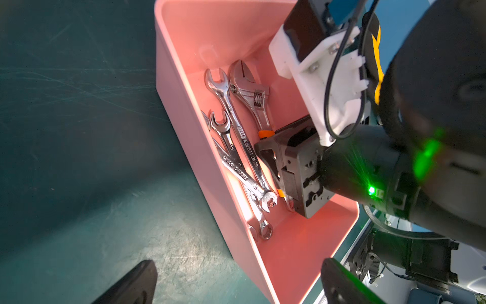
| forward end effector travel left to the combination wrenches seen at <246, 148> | 0.134 m |
